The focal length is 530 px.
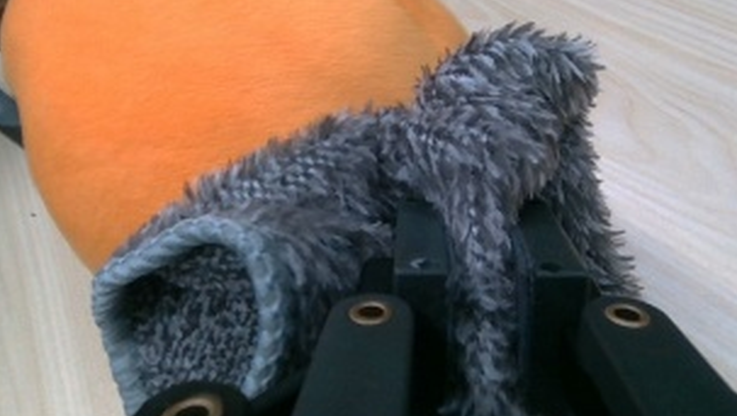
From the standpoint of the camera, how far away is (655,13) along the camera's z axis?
223 millimetres

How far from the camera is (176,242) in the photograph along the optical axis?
0.09m

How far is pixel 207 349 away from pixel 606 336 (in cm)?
6.7

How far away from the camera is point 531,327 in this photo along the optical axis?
74 mm

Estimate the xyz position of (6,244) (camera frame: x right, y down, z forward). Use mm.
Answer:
(-159, 16, 247)

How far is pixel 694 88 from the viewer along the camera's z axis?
7.47 inches

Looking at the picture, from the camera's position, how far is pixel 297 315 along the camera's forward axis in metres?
0.09

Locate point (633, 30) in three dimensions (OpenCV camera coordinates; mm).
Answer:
(117, -78, 220)

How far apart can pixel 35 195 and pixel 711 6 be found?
1.058 feet

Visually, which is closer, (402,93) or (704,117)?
(402,93)

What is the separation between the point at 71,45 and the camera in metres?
0.13

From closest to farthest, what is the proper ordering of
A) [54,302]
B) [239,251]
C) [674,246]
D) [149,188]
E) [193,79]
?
[239,251] → [149,188] → [193,79] → [674,246] → [54,302]

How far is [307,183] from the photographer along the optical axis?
3.75 inches

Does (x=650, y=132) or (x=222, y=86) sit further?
(x=650, y=132)

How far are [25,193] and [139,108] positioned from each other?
7.01 inches

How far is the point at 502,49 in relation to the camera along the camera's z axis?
0.09m

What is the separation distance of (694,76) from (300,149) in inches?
6.86

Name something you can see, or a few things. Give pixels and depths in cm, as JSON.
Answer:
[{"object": "fuzzy grey cloth", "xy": [473, 142], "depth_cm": 8.5}]
